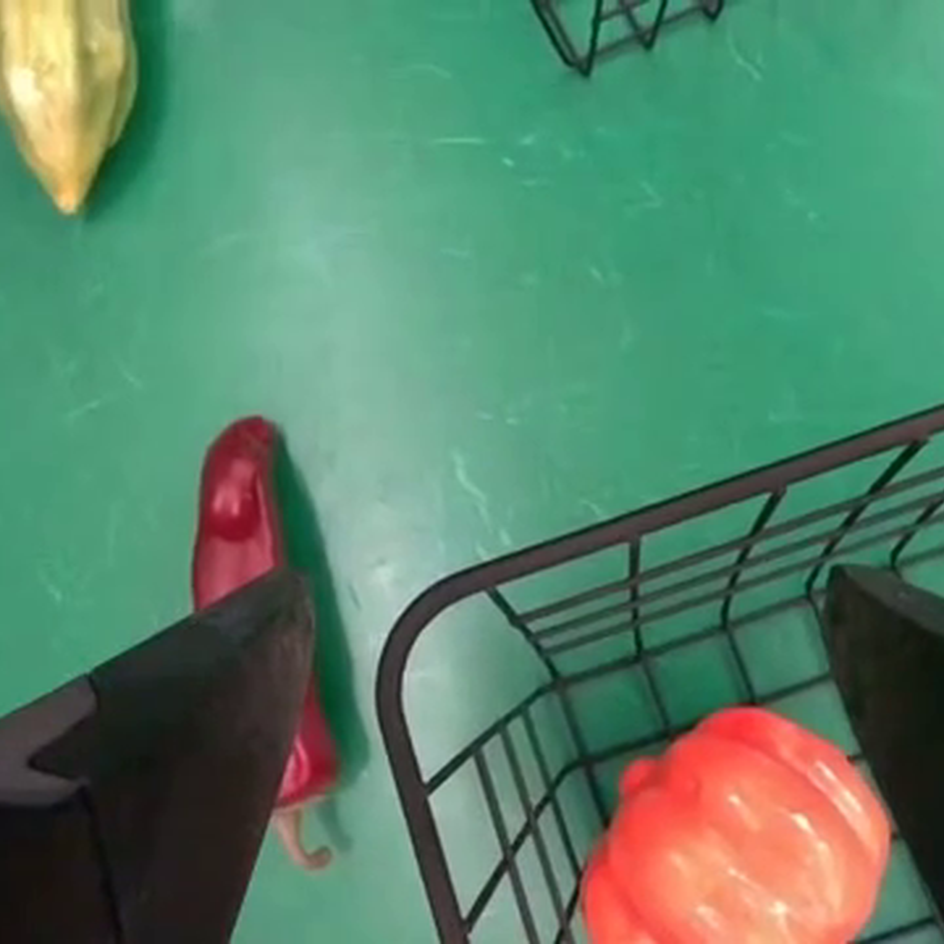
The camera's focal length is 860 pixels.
1. In the camera's view, which way would the long dark-red pepper near (237, 546) need to slide to line up with the red tomato near (738, 861): left or right?
right
2. Suppose I rotate this shot 90° clockwise to make it portrait. Will the long dark-red pepper near (237, 546) sit lower or higher in the frame than the red tomato near (738, 861)?
higher
